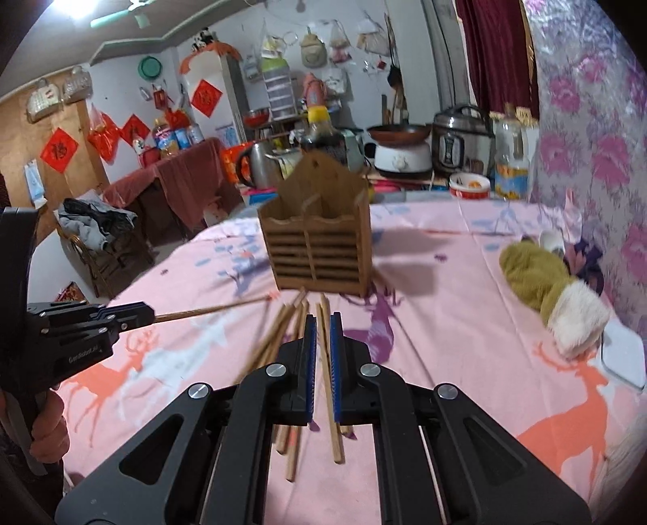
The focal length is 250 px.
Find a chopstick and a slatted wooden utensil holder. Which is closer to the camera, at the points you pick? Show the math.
Chopstick: pixel (185, 314), depth ≈ 35.6 cm
Slatted wooden utensil holder: pixel (315, 228), depth ≈ 31.7 cm
Compare the depths: 31.7 < 35.6
Closer: slatted wooden utensil holder
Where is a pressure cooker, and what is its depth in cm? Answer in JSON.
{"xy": [461, 130], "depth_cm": 68.7}
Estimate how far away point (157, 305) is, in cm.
39.1
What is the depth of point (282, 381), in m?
0.07
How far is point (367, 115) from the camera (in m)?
2.10
